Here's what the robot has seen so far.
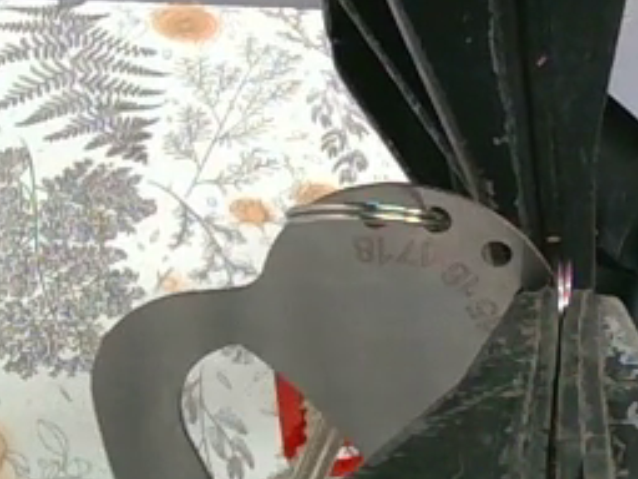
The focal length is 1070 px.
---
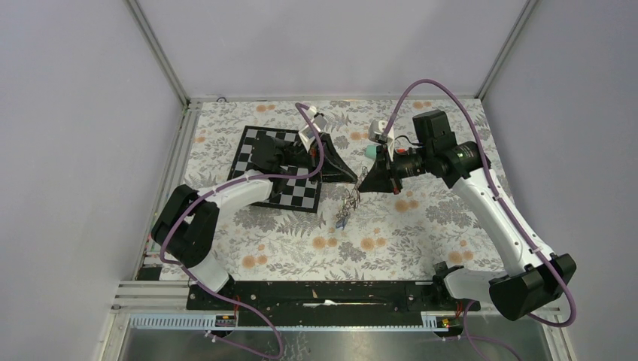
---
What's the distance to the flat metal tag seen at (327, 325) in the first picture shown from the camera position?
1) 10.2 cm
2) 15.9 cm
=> 2
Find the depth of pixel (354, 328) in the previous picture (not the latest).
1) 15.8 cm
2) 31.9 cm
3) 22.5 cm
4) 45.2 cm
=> 1
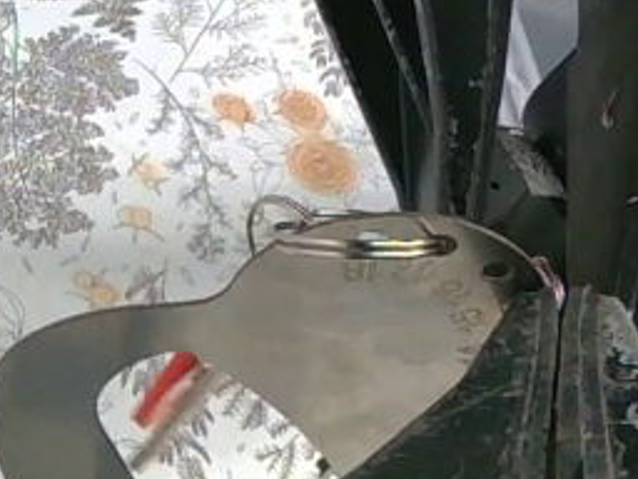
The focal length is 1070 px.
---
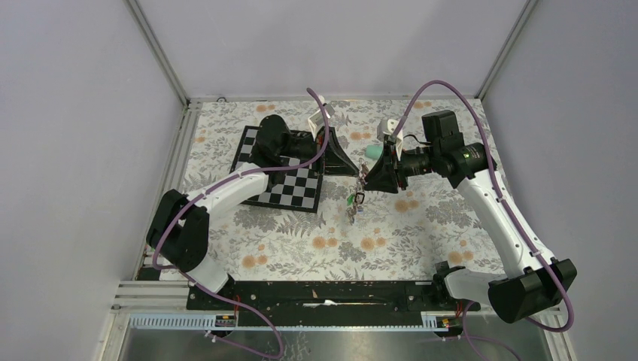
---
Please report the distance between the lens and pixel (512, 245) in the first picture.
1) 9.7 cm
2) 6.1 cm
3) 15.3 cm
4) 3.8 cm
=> 3
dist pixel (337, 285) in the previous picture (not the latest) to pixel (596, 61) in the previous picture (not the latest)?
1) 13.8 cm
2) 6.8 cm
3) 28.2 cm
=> 2
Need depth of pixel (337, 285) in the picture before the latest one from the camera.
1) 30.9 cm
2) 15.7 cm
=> 2
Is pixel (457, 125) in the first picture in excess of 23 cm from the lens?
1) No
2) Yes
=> 1
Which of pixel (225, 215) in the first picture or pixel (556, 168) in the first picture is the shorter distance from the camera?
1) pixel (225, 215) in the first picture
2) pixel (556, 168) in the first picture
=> 2
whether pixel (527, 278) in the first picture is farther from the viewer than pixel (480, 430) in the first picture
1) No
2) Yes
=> 2
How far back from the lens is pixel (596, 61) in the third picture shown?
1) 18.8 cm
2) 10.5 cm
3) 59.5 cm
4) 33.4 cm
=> 1
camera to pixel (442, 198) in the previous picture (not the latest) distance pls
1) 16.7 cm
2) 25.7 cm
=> 1
